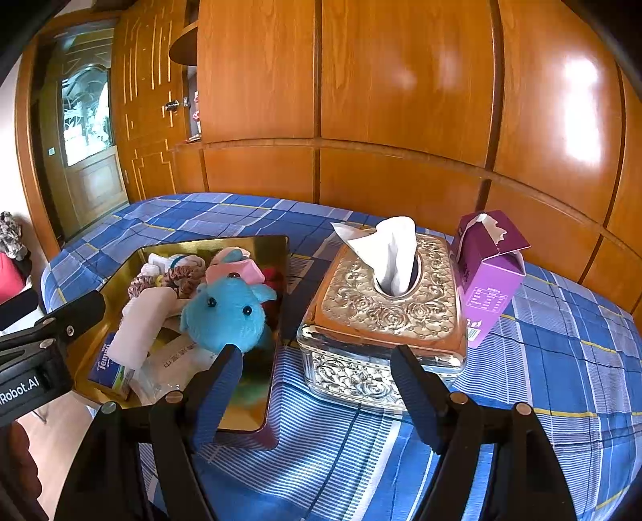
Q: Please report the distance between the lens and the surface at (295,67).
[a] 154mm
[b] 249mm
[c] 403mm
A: [c]
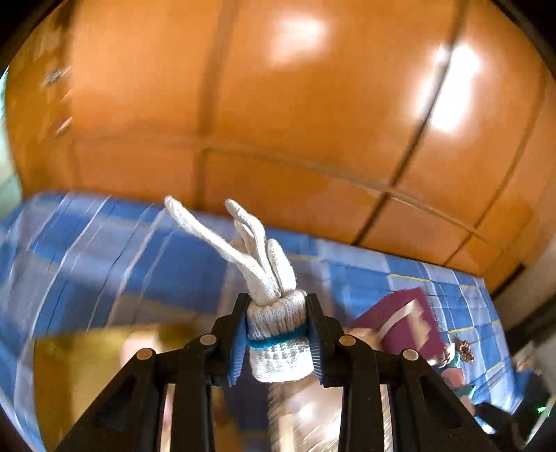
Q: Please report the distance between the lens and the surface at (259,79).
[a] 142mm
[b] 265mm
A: [b]
